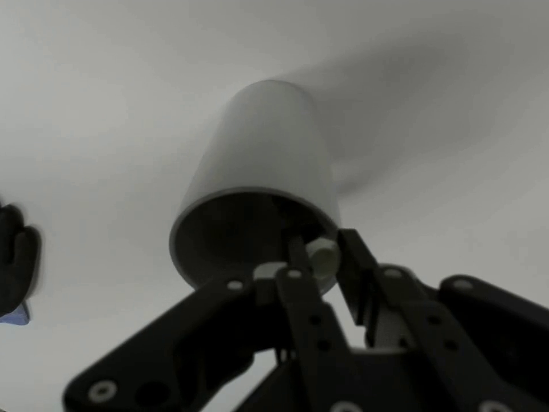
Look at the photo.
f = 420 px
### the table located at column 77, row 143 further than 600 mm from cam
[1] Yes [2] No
2

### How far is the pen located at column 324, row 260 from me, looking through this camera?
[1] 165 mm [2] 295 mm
1

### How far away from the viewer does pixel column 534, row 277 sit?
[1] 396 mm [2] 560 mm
1

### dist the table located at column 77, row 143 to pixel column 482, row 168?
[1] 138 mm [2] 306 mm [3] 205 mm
2

